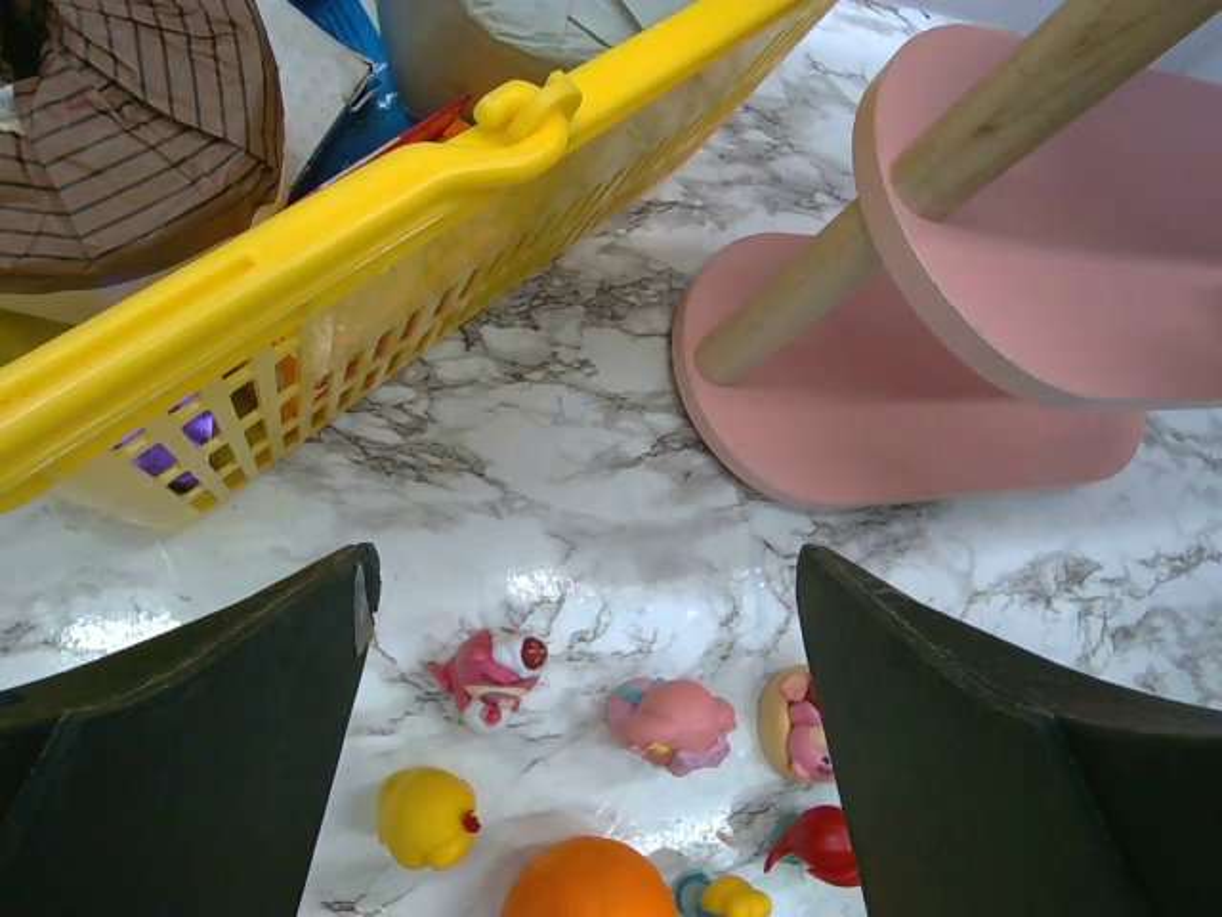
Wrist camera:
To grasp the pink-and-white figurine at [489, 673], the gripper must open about 37 millimetres.
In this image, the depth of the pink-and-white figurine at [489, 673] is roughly 316 millimetres.
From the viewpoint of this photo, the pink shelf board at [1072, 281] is 303 millimetres away.
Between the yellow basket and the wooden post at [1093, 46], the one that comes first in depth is the yellow basket.
